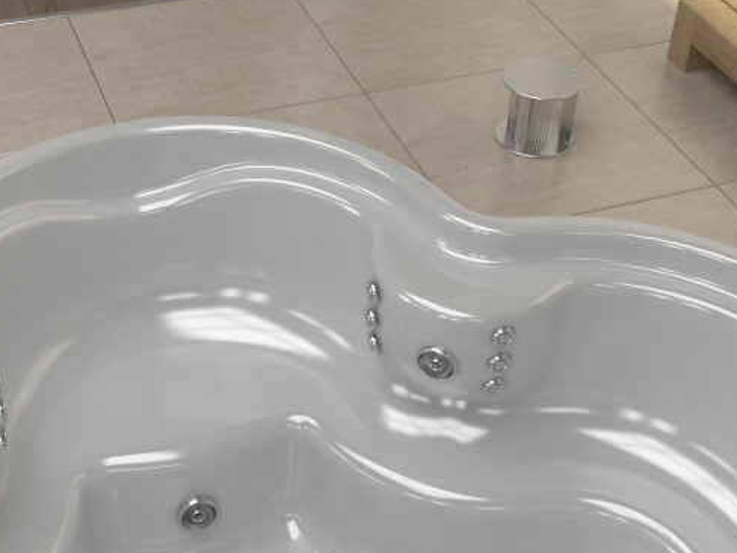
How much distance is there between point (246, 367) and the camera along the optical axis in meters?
2.62

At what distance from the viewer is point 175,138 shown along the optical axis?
2.54m

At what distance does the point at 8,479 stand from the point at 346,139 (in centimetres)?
87

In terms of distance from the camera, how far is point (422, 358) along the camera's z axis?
92.0 inches

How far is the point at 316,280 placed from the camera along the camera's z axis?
104 inches

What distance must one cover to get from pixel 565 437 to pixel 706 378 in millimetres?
282

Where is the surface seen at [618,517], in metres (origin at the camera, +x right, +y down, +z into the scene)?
(0.44, 0.43, 2.39)

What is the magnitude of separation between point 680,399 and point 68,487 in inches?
43.6

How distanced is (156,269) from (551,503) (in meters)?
0.90

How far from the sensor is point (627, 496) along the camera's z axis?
7.90 feet

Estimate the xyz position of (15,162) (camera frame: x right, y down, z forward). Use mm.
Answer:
(-638, -206, 2413)

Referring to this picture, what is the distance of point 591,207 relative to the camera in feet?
7.92

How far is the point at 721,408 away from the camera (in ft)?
7.83

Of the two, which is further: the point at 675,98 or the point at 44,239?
the point at 675,98

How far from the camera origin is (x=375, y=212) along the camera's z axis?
2.46m

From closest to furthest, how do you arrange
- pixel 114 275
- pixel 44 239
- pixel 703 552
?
1. pixel 703 552
2. pixel 44 239
3. pixel 114 275

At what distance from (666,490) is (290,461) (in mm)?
702

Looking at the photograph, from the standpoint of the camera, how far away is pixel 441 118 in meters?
2.63

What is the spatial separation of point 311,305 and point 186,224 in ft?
0.97

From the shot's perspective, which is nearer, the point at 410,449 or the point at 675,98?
the point at 410,449

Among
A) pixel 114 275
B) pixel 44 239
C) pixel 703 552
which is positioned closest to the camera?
pixel 703 552

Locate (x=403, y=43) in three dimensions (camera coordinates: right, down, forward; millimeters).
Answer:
(75, -497, 2854)

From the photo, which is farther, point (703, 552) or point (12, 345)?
point (12, 345)
